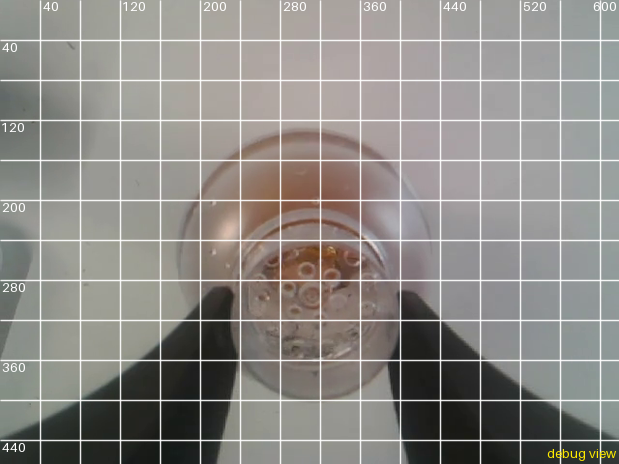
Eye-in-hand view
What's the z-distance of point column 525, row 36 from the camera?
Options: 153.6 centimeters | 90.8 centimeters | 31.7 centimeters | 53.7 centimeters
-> 31.7 centimeters
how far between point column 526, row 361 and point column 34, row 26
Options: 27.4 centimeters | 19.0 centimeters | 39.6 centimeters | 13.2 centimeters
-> 39.6 centimeters
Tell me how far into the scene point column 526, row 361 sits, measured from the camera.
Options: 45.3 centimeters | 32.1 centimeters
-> 32.1 centimeters
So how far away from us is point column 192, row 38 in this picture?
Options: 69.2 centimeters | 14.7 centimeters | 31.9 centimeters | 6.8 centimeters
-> 31.9 centimeters
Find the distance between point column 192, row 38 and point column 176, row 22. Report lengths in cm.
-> 1.5 centimeters
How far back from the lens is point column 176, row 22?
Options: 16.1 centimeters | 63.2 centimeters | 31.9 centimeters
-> 31.9 centimeters
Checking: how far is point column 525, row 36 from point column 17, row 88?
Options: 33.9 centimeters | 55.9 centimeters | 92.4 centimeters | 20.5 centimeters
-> 33.9 centimeters
